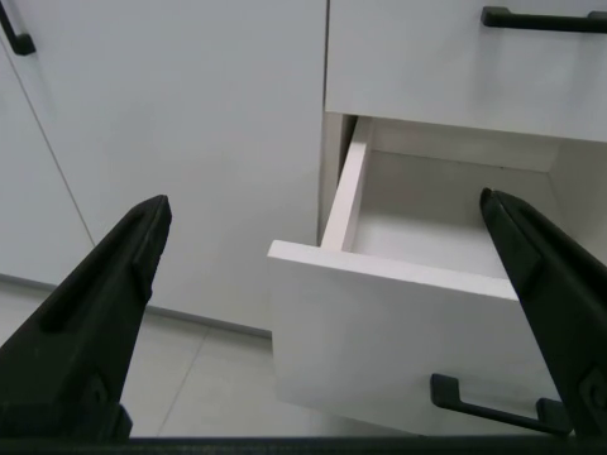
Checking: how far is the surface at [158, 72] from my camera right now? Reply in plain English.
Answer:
Roughly 460mm.
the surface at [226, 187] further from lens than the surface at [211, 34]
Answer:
Yes.
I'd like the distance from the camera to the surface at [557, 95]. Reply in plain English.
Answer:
About 388mm from the camera.
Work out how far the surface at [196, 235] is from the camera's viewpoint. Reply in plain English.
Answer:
607mm or so.
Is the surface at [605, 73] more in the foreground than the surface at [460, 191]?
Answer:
Yes.
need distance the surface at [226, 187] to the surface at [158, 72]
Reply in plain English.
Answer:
~157mm
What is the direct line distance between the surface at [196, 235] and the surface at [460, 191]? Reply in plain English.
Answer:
Roughly 398mm in a straight line.
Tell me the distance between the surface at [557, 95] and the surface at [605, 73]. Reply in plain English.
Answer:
Roughly 38mm in a straight line.
